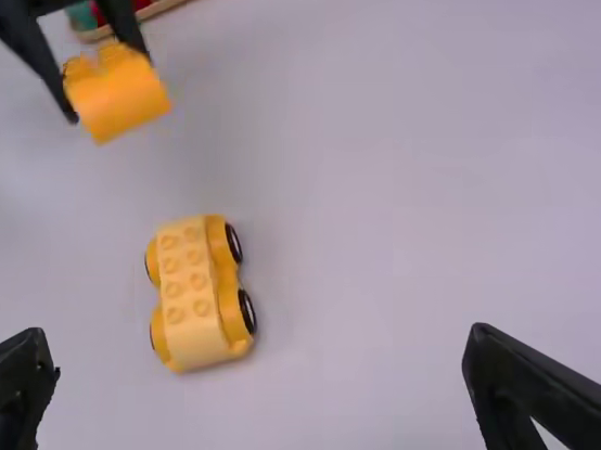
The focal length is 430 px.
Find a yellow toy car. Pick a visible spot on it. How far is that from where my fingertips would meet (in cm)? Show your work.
Where the fingertips would meet: pixel (258, 350), depth ≈ 9.5 cm
Yellow toy car: pixel (204, 317), depth ≈ 23.9 cm
Forward = object depth - fingertip depth = 23.9 - 9.5 = 14.4 cm
Right of the fingertips ≈ -2.9 cm
Down from the fingertips ≈ 3.4 cm
Straight-line distance = √(forward² + right² + down²) = √(14.4² + (-2.9)² + 3.4²) = 15.1 cm
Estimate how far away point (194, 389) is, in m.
0.254
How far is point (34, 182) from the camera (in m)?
0.382
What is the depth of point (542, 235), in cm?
25.2
